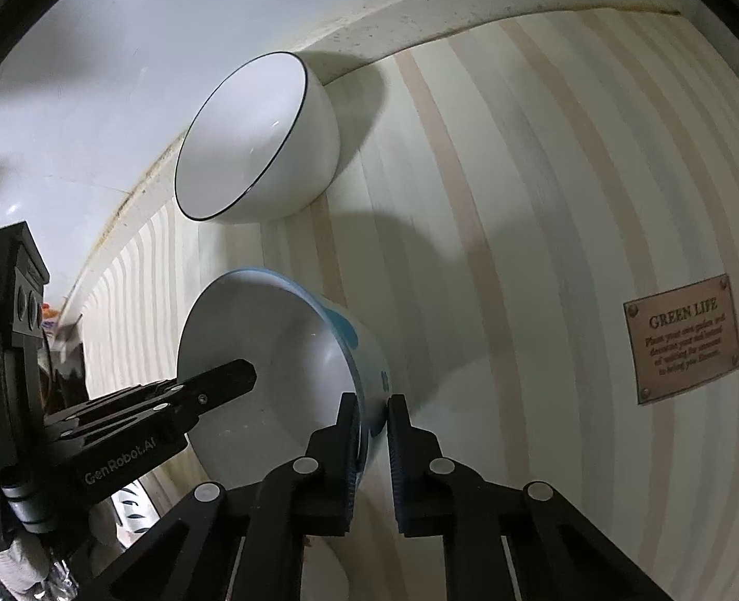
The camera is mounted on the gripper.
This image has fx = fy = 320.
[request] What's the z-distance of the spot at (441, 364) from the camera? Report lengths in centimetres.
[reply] Close to 15.0 cm.
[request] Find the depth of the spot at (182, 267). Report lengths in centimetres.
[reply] Around 25.5 cm.
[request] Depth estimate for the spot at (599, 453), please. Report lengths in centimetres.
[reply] I'd say 11.0 cm.
